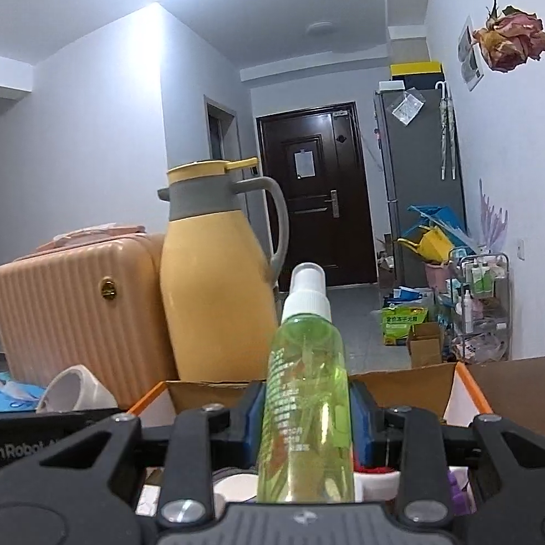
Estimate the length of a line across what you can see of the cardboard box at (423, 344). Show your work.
Actual size ≈ 19.1 cm
Edges: (407, 348), (443, 341)
Size in pixels = √((443 - 407)² + (348 - 341)²) = 37 px
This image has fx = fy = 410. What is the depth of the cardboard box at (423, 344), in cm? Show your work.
Distance = focal length × actual size / size in pixels = 410 × 19.1 / 37 = 211.6 cm
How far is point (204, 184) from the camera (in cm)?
45.6
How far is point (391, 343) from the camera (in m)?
2.767
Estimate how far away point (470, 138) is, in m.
2.293
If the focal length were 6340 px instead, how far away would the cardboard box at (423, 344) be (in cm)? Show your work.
Distance = focal length × actual size / size in pixels = 6340 × 19.1 / 37 = 3272.8 cm
